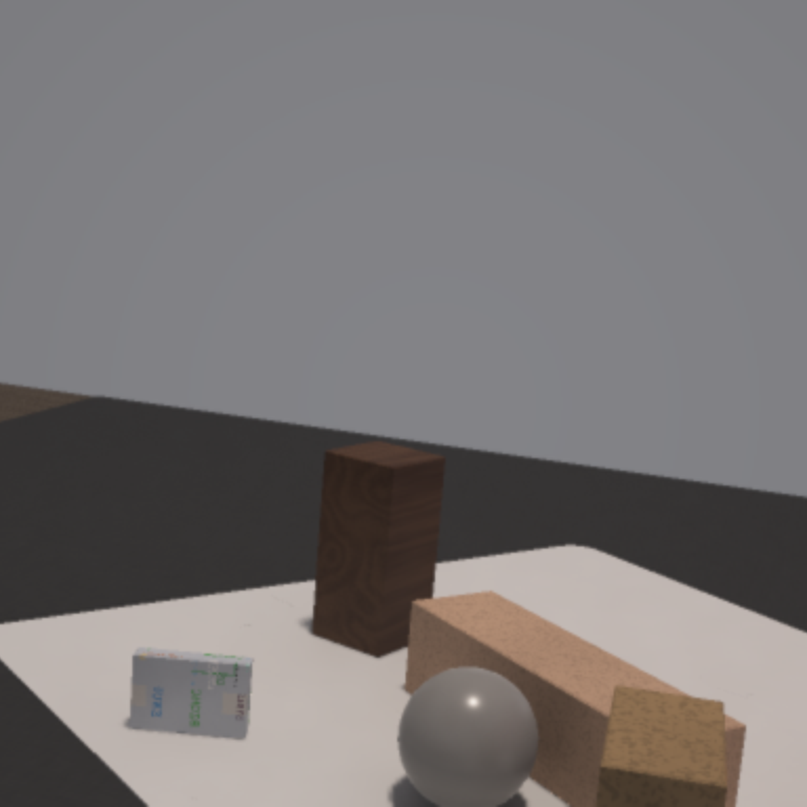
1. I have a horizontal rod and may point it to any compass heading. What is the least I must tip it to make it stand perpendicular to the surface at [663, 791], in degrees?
0 deg
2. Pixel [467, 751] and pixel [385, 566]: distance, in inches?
7.3 in
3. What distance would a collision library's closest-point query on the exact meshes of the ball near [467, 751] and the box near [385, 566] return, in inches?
5.1 in
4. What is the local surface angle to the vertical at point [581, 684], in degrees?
89 deg
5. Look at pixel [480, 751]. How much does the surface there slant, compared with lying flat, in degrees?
75 deg
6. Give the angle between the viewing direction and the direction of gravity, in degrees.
80 deg
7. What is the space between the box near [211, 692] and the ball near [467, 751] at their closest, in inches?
3.0 in
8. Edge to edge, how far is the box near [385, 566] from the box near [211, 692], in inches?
4.5 in
